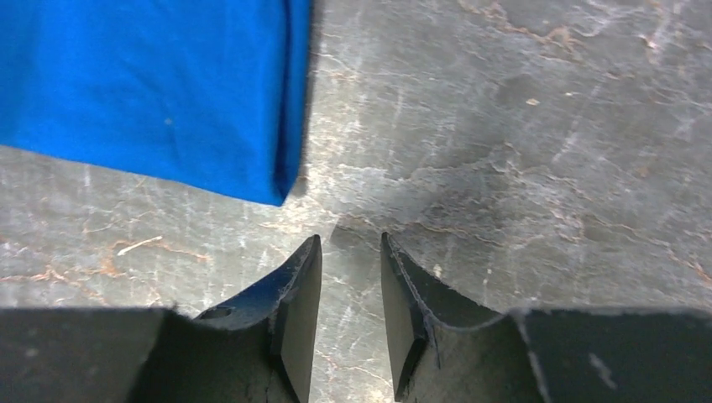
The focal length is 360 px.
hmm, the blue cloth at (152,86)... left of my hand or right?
left
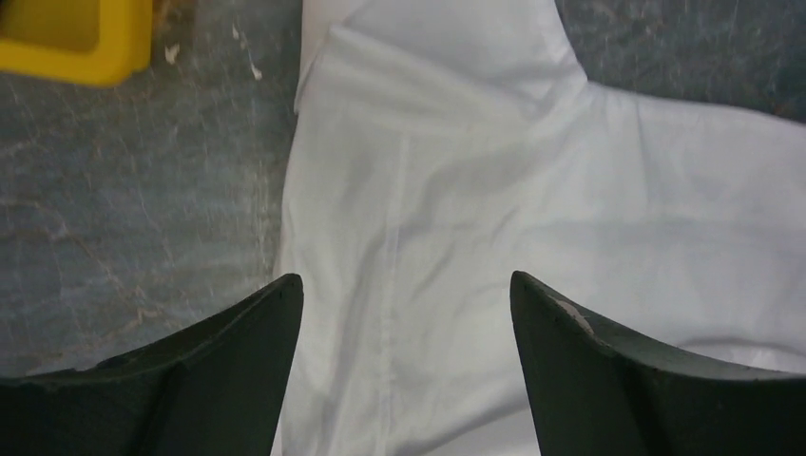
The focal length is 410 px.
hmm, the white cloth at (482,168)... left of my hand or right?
right
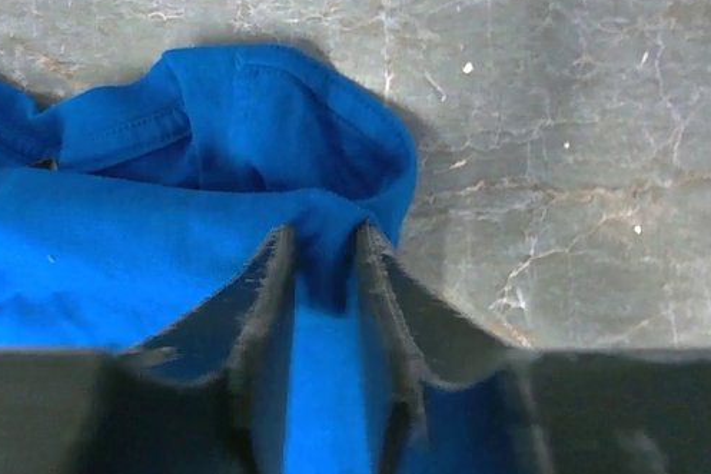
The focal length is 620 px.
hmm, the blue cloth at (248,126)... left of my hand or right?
left
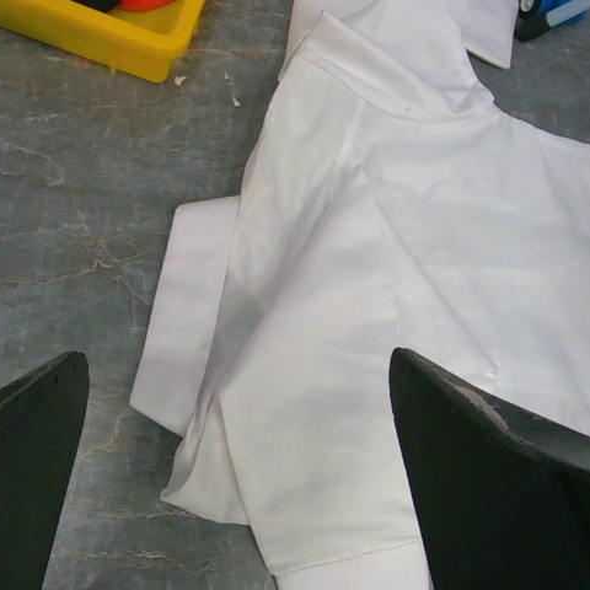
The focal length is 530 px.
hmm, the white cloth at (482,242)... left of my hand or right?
right
